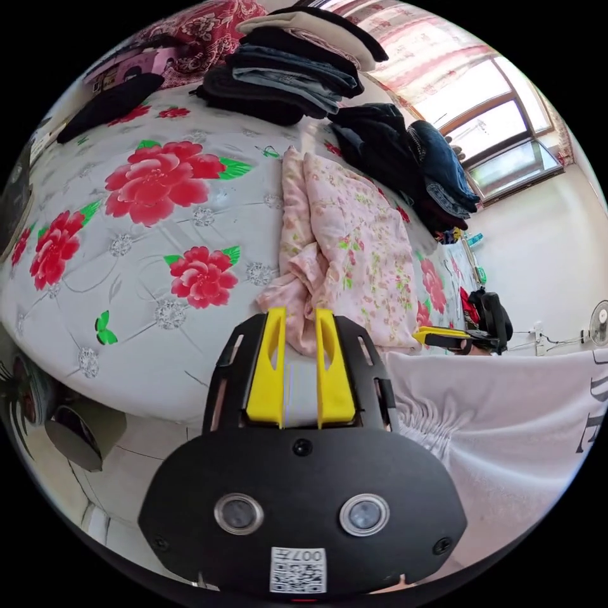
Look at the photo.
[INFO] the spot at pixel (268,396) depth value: 7cm.
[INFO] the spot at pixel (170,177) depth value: 19cm.
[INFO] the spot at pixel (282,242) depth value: 26cm.
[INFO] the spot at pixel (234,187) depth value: 25cm.
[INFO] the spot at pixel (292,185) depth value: 28cm.
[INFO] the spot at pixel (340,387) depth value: 7cm.
